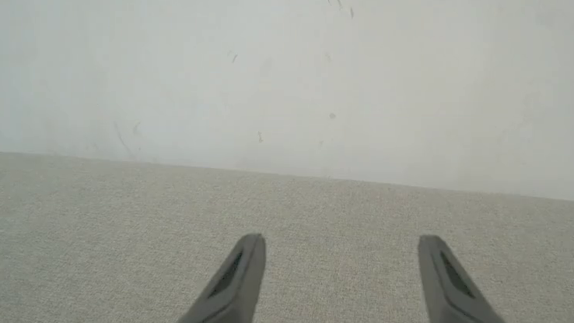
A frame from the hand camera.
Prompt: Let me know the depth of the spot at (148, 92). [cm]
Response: 69.1

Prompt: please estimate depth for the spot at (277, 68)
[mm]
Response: 610

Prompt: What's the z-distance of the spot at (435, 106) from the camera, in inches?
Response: 22.2

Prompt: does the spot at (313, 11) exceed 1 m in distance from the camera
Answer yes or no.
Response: No

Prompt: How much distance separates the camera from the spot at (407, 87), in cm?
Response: 56.3

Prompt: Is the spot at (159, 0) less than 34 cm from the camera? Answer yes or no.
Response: No

